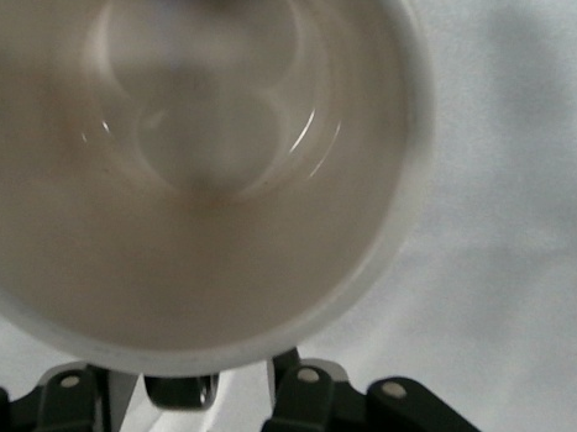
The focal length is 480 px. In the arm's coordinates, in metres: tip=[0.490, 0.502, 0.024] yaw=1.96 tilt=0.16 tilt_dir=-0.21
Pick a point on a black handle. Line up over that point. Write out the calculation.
Black handle: at (178, 394)
Spot straight below the gripper: (201, 333)
Gap right in the picture ≈ -0.001 m
Gap up in the picture ≈ 0.005 m, after correcting for the viewing angle (in raw pixels, the point is below the landing spot)
Picture right, in the arm's axes = (cos(yaw), sin(yaw)) = (cos(1.96), sin(1.96)) = (-0.379, 0.925)
Picture up, in the arm's axes = (-sin(yaw), cos(yaw)) = (-0.925, -0.379)
Move = gap right · picture right + gap up · picture up = -0.001 · (-0.379, 0.925) + 0.005 · (-0.925, -0.379) = (-0.004, -0.003) m
Goal = tip + move = (0.490, 0.502) + (-0.004, -0.003) = (0.486, 0.499) m
Length of the move = √((-0.004)² + (-0.003)²) = 0.005 m
Already lined up (within 0.02 m)? 0.005 < 0.02, so yes
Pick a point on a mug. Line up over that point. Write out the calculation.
Mug: at (169, 109)
Spot straight below the gripper: (201, 333)
Gap right in the picture ≈ -0.011 m
Gap up in the picture ≈ 0.075 m
Picture right, in the arm's axes = (cos(yaw), sin(yaw)) = (cos(1.96), sin(1.96)) = (-0.379, 0.925)
Picture up, in the arm's axes = (-sin(yaw), cos(yaw)) = (-0.925, -0.379)
Move = gap right · picture right + gap up · picture up = -0.011 · (-0.379, 0.925) + 0.075 · (-0.925, -0.379) = (-0.065, -0.039) m
Goal = tip + move = (0.490, 0.502) + (-0.065, -0.039) = (0.425, 0.463) m
Length of the move = √((-0.065)² + (-0.039)²) = 0.076 m
Already lined up (within 0.02 m)? 0.076 ≥ 0.02, so no
